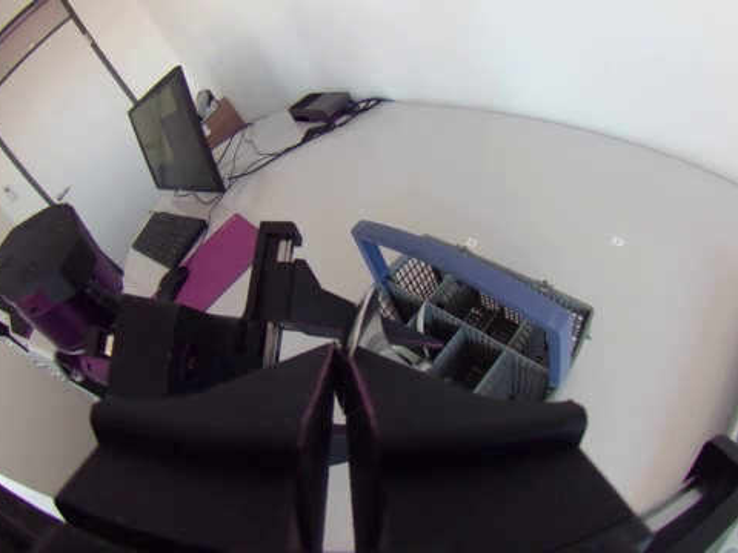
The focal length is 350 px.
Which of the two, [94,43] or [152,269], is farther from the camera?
[94,43]

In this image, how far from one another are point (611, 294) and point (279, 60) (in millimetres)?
1397

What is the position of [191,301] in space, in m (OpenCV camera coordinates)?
(-0.402, 0.062, 0.723)

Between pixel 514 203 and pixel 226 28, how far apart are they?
60.25 inches

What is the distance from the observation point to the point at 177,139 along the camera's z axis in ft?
2.89

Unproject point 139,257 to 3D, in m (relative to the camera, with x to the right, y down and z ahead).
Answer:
(-0.802, -0.059, 1.035)

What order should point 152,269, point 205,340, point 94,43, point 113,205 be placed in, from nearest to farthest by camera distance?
point 205,340 → point 152,269 → point 94,43 → point 113,205

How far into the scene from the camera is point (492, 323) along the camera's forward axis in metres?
0.38

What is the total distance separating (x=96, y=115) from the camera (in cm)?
175.7

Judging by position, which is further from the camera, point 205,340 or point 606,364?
point 606,364

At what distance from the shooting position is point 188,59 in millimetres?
1870

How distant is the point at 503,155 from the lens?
0.62 m

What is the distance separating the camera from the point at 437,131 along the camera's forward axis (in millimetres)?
765

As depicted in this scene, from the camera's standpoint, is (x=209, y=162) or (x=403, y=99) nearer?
(x=209, y=162)

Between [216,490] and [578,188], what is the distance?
624 millimetres

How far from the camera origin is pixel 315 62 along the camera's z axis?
3.476 feet

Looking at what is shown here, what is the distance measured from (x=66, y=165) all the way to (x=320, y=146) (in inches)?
89.02

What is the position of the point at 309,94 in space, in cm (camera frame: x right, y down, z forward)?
(-21.4, -68.2, 117.1)

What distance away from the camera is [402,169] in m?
0.72

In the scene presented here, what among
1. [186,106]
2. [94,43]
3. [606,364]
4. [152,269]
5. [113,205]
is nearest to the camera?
[606,364]

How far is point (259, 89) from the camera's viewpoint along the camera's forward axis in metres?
1.54

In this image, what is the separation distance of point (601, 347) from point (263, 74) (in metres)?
1.65

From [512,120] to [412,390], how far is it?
0.78 meters
